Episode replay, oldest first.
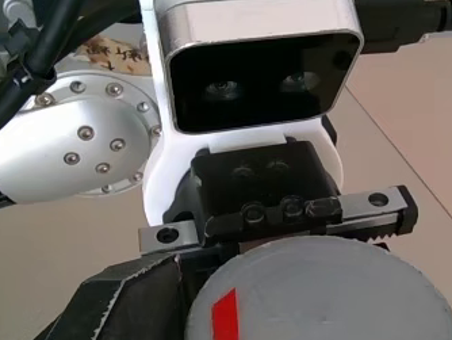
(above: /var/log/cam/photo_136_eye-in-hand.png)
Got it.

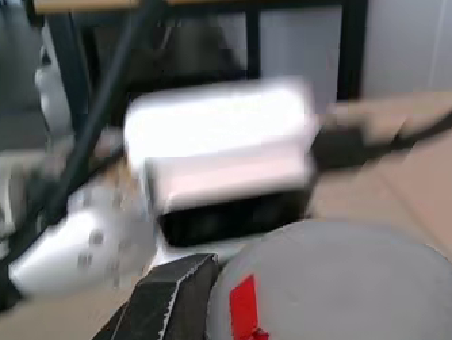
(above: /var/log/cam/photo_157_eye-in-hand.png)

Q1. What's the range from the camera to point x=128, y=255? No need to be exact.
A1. Approximately 24 cm

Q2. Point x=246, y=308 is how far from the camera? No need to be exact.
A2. Approximately 9 cm

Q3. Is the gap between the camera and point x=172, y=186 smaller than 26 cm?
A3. Yes

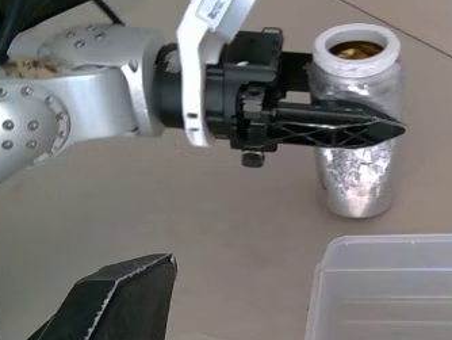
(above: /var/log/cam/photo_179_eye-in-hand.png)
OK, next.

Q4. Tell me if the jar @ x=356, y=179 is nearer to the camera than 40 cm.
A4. Yes

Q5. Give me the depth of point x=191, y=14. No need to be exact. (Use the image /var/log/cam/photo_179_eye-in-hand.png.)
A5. Approximately 26 cm

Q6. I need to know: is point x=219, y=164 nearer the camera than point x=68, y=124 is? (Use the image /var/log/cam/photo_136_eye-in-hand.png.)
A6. Yes

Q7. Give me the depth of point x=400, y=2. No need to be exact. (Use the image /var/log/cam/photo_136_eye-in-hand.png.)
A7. Approximately 13 cm

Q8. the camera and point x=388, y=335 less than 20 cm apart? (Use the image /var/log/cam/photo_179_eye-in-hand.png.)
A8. No

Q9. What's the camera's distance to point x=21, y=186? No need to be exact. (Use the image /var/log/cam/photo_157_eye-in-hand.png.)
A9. Approximately 25 cm

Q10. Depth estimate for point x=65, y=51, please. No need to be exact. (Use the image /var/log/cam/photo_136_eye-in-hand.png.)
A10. Approximately 14 cm

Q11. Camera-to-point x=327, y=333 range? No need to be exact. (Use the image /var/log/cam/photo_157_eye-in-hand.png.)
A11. Approximately 8 cm

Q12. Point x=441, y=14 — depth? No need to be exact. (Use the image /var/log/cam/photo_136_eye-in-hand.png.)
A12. Approximately 13 cm

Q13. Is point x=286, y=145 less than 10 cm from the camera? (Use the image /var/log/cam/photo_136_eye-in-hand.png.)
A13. No

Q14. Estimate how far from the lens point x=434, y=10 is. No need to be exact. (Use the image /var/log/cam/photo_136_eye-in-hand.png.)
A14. Approximately 13 cm

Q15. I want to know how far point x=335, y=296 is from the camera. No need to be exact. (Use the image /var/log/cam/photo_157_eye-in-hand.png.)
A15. Approximately 9 cm

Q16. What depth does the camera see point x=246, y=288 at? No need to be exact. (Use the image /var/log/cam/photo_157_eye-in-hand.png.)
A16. Approximately 9 cm

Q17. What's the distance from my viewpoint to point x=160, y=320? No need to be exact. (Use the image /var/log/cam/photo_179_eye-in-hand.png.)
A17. Approximately 9 cm

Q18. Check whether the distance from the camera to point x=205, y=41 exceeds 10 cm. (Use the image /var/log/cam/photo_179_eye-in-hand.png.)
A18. Yes

